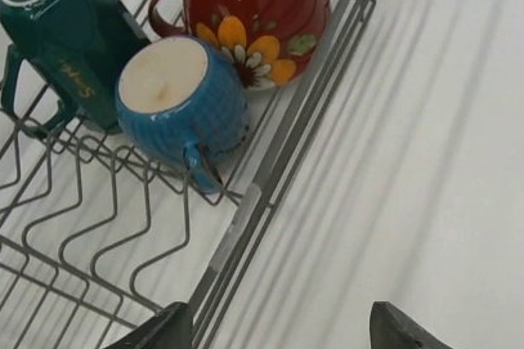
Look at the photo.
[request] Suppose a haze effect is added that grows stronger toward the bottom of the picture; which of the dark-blue cup or the teal mug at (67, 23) looks hazier?
A) the teal mug
B) the dark-blue cup
[reply] B)
[request] Would the test x > width / 2 evaluate to true for the teal mug?
A) yes
B) no
[reply] B)
[request] If you number the objects in this photo along a horizontal line so that the dark-blue cup gets a larger number than the teal mug, do you start counting from the left or right?
A) right
B) left
[reply] B)
[request] Treating the picture as a map oriented with south at the top, which is further south: the teal mug or the dark-blue cup?
A) the teal mug
B) the dark-blue cup
[reply] A)
[request] If the dish rack at (70, 236) were knocked straight sideways toward the farther of the photo's left and right edges, which edge would it head for, left or right?
A) left
B) right
[reply] B)
